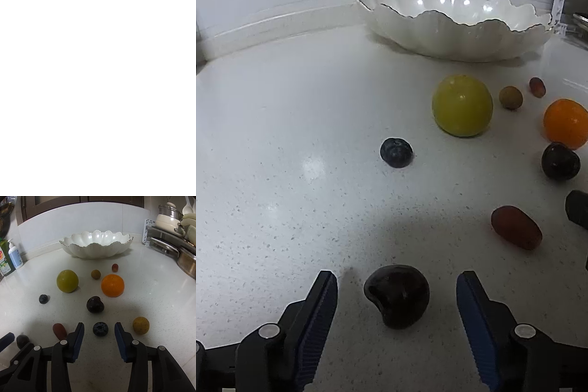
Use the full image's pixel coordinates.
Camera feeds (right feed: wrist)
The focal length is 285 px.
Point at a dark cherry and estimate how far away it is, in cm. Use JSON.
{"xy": [398, 302], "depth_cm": 11.5}
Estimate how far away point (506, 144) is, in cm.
21.3
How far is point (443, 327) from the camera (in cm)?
12.7
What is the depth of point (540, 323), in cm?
12.4
